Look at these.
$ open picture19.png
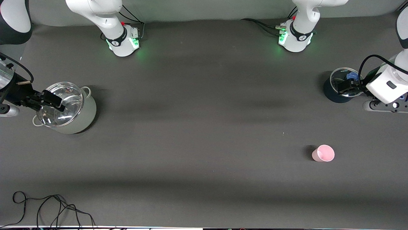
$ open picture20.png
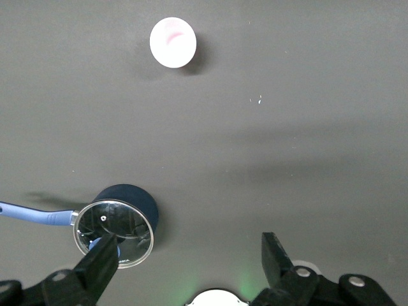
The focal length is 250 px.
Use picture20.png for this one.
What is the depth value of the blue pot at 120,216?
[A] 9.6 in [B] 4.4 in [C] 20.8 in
[C] 20.8 in

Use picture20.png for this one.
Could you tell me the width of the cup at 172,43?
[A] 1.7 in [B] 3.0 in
[B] 3.0 in

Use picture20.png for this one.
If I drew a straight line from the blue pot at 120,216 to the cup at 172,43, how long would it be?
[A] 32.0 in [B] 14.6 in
[B] 14.6 in

